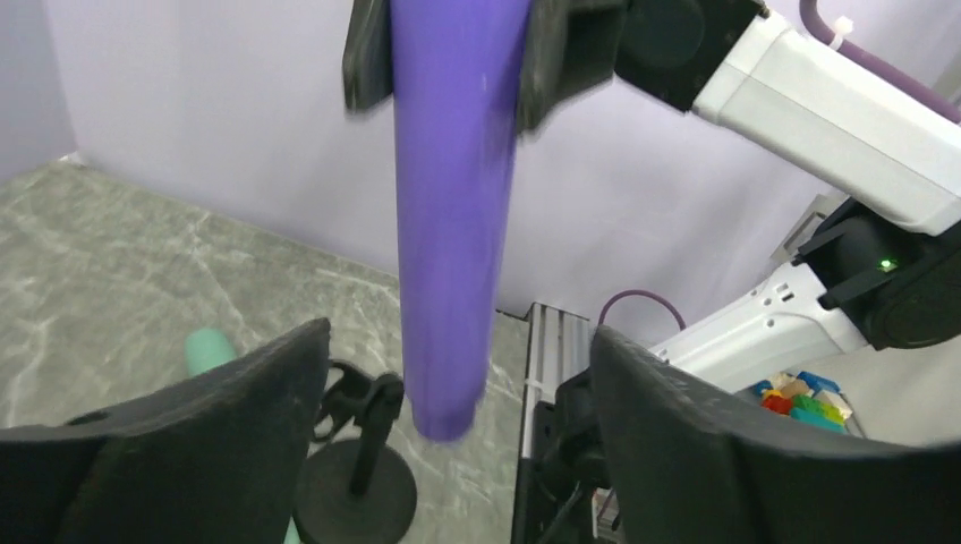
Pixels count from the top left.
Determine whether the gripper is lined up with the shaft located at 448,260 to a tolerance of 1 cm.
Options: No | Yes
No

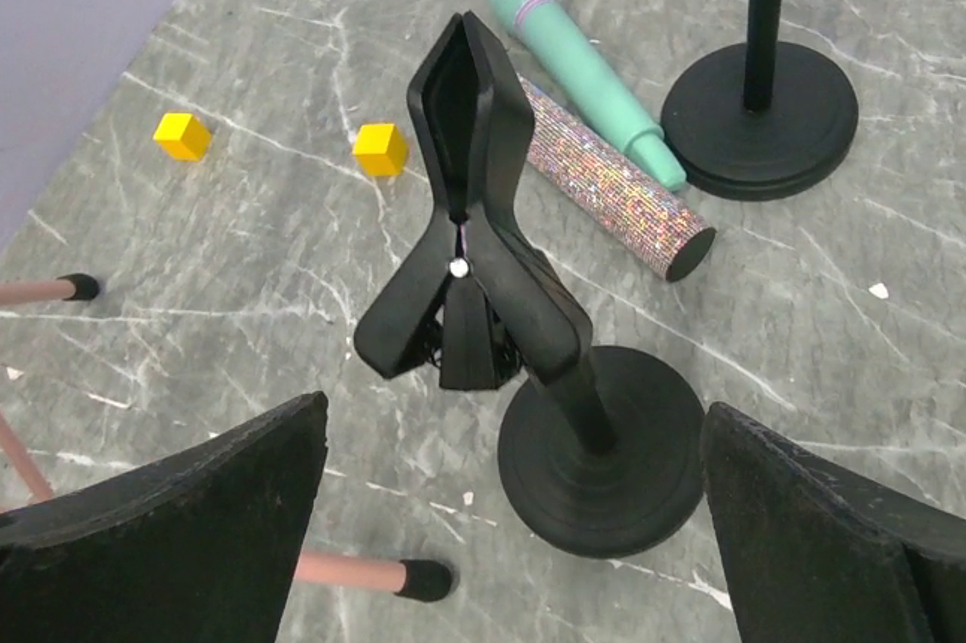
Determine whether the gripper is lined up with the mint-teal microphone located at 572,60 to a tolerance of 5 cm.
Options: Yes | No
No

